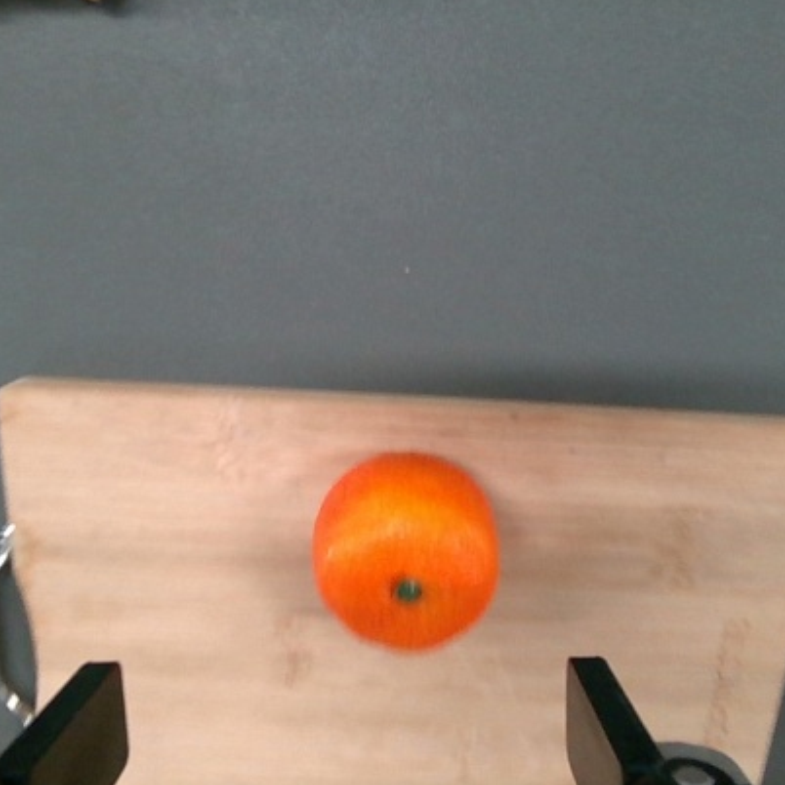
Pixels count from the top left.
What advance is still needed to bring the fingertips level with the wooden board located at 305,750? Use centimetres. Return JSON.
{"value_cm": 17}

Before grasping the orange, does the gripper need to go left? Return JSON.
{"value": false}

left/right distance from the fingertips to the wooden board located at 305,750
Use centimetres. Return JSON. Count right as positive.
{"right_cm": -3}

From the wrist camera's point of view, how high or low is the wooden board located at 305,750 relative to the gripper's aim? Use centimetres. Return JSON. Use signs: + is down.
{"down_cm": 10}

